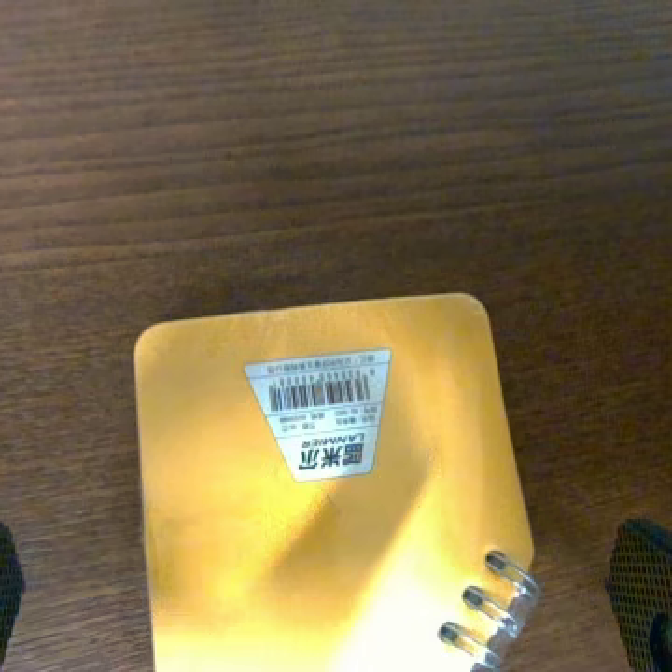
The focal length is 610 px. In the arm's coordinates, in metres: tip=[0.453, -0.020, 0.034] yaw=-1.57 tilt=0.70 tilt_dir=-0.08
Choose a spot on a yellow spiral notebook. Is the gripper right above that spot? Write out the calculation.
Yellow spiral notebook: pixel (322, 488)
Spot straight below the gripper: (307, 537)
Gap right in the image ≈ 0.002 m
Gap up in the image ≈ 0.010 m
Image right, in the arm's axes = (cos(yaw), sin(yaw)) = (cos(-1.57), sin(-1.57)) = (0.001, -1.000)
Image up, in the arm's axes = (-sin(yaw), cos(yaw)) = (1.000, 0.001)
Move = gap right × image right + gap up × image up = 0.002 × (0.001, -1.000) + 0.010 × (1.000, 0.001) = (0.010, -0.002) m
Goal = tip + move = (0.453, -0.020) + (0.010, -0.002) = (0.463, -0.022) m
Distance to move = √(0.010² + (-0.002)²) = 0.010 m
Lined up (within 0.02 m)? 0.010 < 0.02, so yes
